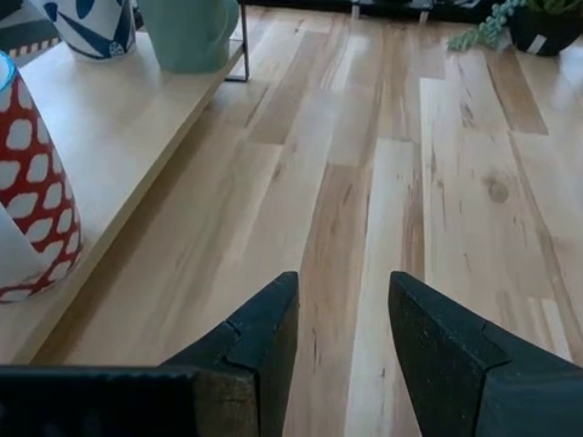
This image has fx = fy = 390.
(1) If the patterned mug at x=94, y=22 switched sides relative to the gripper, would it end up on the camera's left?
Solution: No
(2) Is it false that the patterned mug at x=94, y=22 is closer to the camera than the red-patterned mug at x=1, y=234?
Solution: Yes
(3) If the two vertical halves of the frame changed places, would the red-patterned mug at x=1, y=234 be found to the left of the centre line?
Solution: No
(4) If the gripper shifted slightly left, as seen from its camera, would its distance to the patterned mug at x=94, y=22 become smaller or larger?
Solution: Smaller
(5) With a dark bar growing down from the image's top, would the red-patterned mug at x=1, y=234 stay uncovered longer than the patterned mug at x=94, y=22?
Solution: Yes
